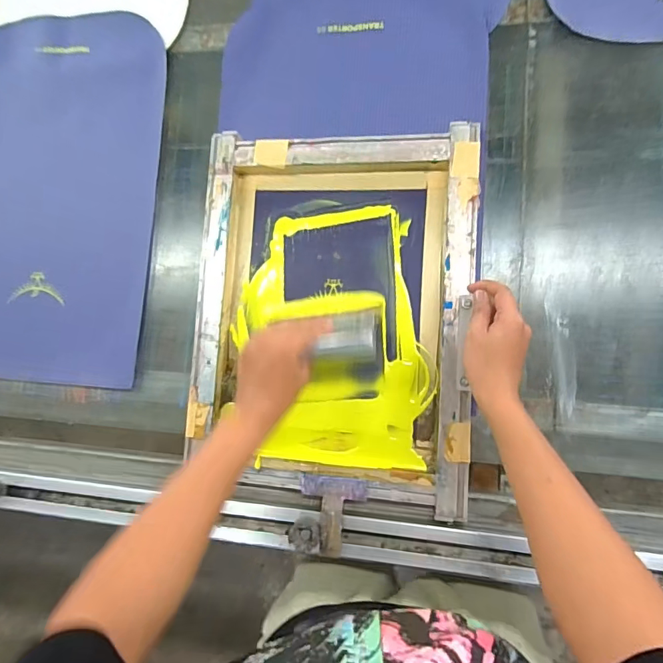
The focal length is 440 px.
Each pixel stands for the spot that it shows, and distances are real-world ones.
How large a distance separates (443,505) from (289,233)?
16.39 inches

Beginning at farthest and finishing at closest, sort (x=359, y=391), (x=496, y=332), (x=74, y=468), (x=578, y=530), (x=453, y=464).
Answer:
(x=74, y=468) > (x=359, y=391) > (x=453, y=464) > (x=496, y=332) > (x=578, y=530)

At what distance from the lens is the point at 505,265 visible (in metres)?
0.584

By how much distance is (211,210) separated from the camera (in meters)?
0.643

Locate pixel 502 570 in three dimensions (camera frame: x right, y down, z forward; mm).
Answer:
(208, 290, 539)

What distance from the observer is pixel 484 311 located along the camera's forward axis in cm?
50.7

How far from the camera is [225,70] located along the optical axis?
0.666m

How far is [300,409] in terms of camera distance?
2.002 ft

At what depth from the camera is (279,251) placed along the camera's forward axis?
0.641m

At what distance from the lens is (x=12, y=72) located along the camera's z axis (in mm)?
733

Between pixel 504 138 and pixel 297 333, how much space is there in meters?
0.394

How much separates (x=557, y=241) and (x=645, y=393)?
0.705ft

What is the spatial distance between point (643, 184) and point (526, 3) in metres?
0.299

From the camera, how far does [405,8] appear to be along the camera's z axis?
63.8 cm

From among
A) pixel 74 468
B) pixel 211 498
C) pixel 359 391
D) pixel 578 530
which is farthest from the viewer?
pixel 74 468

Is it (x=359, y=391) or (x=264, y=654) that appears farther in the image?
(x=359, y=391)

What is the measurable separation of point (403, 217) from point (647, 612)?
48.1cm

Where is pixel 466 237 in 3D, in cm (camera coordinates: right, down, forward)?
(17.3, -12.1, 57.2)

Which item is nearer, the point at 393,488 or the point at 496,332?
the point at 496,332

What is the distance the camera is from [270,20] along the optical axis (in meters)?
0.653

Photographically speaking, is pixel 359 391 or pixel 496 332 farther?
pixel 359 391

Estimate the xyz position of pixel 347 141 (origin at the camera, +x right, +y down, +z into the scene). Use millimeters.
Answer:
(22, -261, 610)

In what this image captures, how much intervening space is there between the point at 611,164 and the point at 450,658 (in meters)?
0.592
